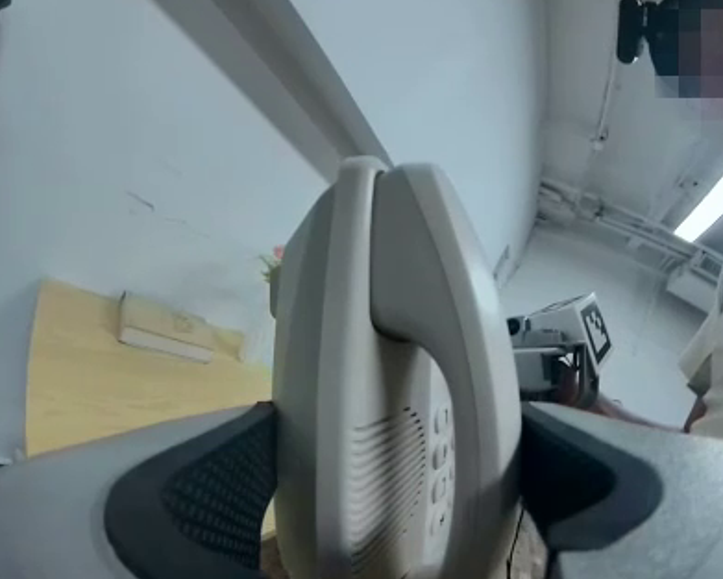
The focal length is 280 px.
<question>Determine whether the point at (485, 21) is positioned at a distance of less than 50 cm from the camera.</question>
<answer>nope</answer>
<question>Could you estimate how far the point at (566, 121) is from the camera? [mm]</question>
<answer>1663 mm</answer>
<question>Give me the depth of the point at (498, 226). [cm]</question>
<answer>198.0 cm</answer>
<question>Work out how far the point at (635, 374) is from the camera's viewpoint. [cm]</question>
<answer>216.0 cm</answer>
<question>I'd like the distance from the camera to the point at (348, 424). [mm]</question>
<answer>66 mm</answer>
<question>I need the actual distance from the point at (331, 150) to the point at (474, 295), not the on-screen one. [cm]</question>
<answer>92.9 cm</answer>
